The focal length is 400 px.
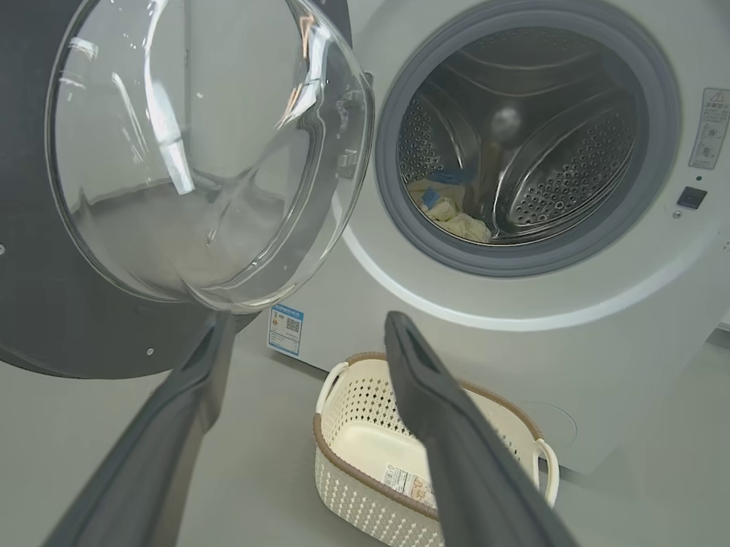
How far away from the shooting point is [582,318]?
54.5 cm

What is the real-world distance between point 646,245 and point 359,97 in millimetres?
378

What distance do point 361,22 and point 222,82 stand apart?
0.27 metres

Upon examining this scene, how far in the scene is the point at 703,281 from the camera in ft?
1.57

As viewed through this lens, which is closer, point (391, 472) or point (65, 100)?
point (65, 100)

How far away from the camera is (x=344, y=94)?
1.175 feet

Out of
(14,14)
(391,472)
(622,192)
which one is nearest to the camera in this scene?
(14,14)

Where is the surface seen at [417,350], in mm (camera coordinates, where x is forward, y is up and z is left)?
(87, -17, -11)

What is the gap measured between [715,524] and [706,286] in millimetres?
456

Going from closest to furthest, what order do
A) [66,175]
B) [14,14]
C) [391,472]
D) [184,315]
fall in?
[14,14] → [66,175] → [184,315] → [391,472]

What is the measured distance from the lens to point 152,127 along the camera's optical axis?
0.23 metres

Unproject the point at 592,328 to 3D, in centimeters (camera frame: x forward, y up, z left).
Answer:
(54.3, -7.1, -28.9)

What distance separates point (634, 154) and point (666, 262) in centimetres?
13.4

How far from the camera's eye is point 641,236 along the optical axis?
0.49 metres

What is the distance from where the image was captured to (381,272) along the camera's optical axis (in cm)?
61.5

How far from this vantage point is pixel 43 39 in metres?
0.18

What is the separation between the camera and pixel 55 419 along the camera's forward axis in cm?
56.0

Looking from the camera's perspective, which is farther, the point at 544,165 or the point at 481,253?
the point at 544,165

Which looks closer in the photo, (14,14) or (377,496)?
(14,14)

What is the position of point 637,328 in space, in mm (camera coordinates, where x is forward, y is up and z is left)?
(525, -68, -333)

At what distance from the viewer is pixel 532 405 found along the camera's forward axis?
2.056 ft

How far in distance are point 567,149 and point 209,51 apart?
0.65m

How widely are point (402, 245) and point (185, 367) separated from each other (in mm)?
519
